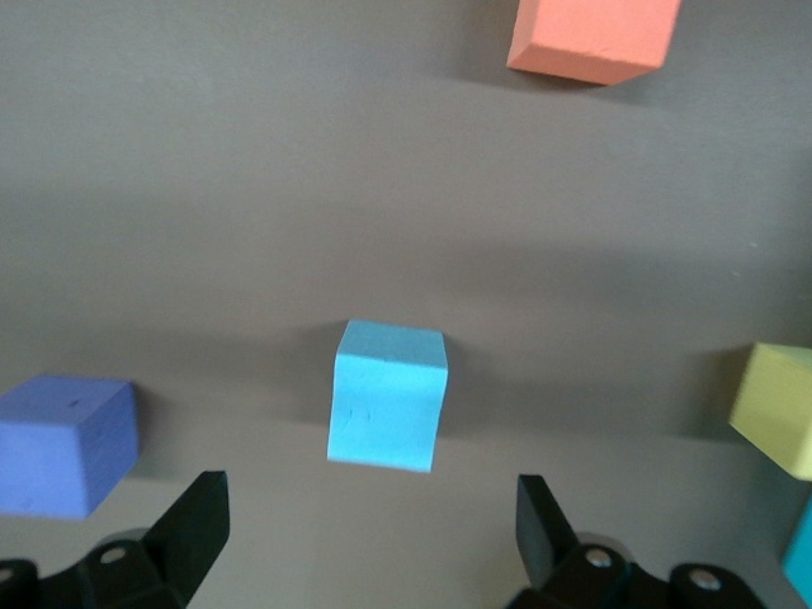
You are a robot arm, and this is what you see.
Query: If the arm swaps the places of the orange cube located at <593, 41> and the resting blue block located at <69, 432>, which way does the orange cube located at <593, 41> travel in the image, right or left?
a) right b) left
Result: b
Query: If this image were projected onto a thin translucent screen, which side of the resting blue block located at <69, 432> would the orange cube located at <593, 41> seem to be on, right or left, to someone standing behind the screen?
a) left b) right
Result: a
